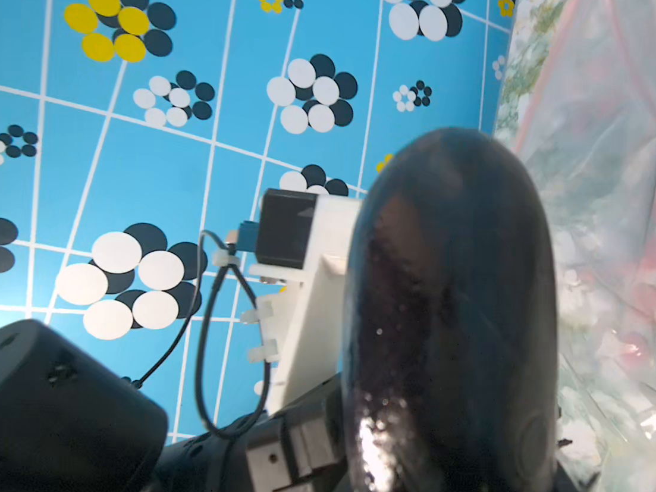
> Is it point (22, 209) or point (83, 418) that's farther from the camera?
point (22, 209)
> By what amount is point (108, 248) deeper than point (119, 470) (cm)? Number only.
38.9
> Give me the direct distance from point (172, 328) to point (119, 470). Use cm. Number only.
43.4
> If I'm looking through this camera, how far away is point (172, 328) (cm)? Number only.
58.5
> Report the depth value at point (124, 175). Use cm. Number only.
54.8
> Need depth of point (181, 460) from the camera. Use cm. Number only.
18.5
